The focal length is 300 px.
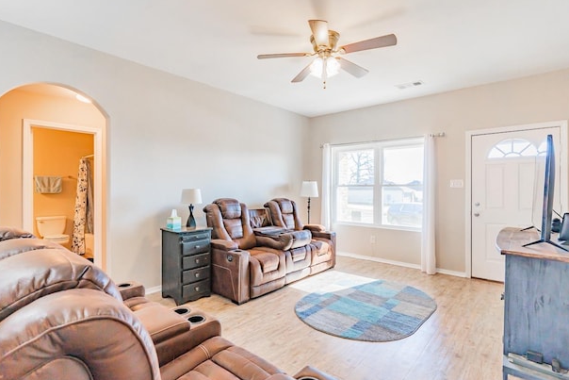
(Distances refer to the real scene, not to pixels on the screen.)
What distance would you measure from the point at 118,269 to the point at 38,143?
11.3ft

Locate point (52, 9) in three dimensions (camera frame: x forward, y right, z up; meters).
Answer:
(2.50, -1.97, 1.53)

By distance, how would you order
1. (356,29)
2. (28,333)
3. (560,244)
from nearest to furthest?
(28,333) → (560,244) → (356,29)

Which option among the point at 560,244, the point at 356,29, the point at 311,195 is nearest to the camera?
the point at 560,244

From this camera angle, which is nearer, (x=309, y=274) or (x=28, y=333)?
(x=28, y=333)

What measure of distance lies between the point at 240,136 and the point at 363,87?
2.04 meters

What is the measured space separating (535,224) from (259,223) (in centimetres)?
353

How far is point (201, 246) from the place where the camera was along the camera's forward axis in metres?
3.53

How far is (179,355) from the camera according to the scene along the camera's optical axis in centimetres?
148

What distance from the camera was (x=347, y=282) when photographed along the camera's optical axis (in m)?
4.10

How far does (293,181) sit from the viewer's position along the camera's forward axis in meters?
5.97

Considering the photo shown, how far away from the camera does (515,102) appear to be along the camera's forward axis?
4.03 m

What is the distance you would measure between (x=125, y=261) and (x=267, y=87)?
9.95 feet

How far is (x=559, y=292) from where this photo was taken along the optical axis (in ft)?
6.32

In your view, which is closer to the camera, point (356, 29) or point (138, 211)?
point (356, 29)

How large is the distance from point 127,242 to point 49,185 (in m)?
2.92

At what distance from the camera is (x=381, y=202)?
5385 millimetres

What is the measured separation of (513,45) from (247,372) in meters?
3.88

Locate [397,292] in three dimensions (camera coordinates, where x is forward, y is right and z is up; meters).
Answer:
(3.72, 1.41, -1.29)

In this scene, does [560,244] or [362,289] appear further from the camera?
[362,289]

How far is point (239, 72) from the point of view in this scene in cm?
383

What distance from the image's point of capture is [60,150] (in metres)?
5.39

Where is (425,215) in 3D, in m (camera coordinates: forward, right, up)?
(4.67, 2.21, -0.40)
